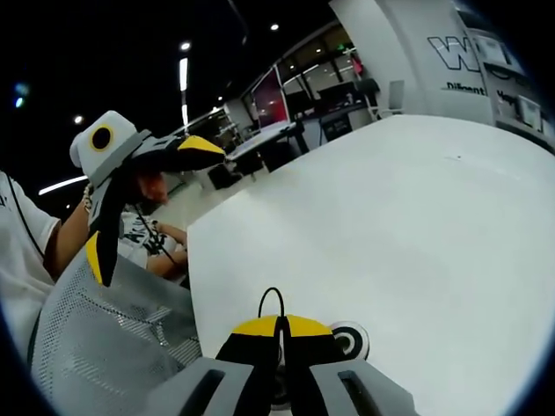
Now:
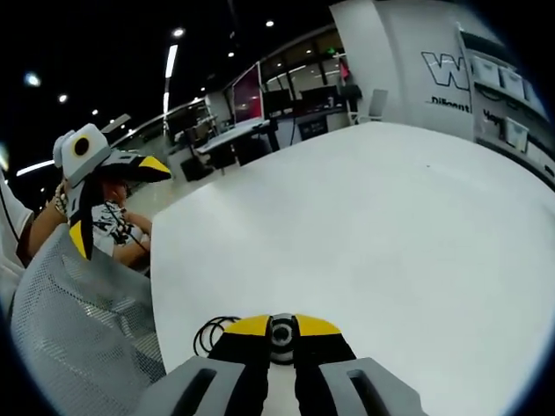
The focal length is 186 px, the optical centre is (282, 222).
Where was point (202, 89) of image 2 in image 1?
[219, 98]
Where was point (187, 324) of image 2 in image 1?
hidden
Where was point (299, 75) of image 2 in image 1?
[313, 75]
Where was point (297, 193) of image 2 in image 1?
[333, 193]
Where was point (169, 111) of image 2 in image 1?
[189, 122]
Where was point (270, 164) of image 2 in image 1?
[300, 166]
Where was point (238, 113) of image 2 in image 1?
[261, 118]
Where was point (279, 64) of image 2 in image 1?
[291, 66]
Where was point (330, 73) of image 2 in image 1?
[343, 70]
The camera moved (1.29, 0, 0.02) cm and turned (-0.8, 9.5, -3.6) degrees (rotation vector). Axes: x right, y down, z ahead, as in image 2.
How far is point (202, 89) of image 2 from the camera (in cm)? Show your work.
Same point in image 1: (219, 98)
Lens distortion: too large to triangulate
Depth ≈ 397.4 cm
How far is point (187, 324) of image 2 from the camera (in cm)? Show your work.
Same point in image 1: hidden, so can't triangulate
Depth ≈ 16.8 cm
